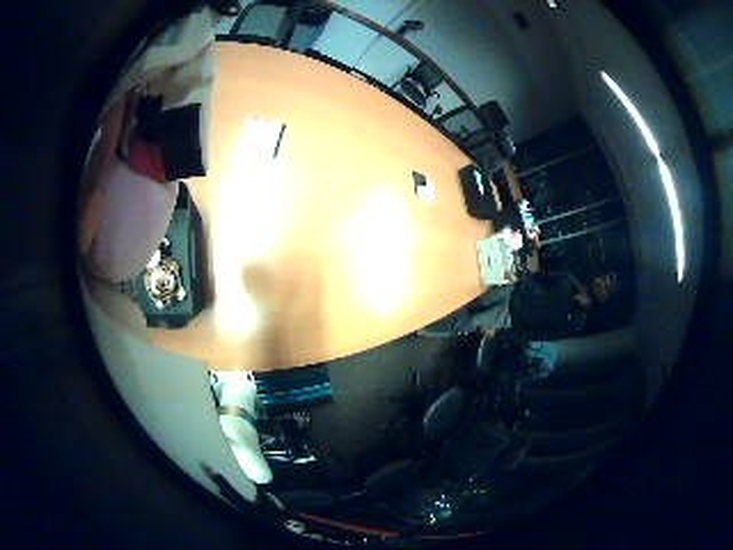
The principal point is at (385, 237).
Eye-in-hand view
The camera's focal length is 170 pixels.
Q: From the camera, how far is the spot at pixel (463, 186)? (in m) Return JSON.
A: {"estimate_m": 1.215}
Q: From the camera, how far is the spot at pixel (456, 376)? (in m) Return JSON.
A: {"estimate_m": 1.792}
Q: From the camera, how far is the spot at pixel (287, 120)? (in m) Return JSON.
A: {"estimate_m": 0.498}
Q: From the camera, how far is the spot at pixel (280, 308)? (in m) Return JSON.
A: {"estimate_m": 0.385}
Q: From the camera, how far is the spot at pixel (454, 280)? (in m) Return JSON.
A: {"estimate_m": 0.895}
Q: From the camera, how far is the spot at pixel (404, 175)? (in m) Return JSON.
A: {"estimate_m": 0.824}
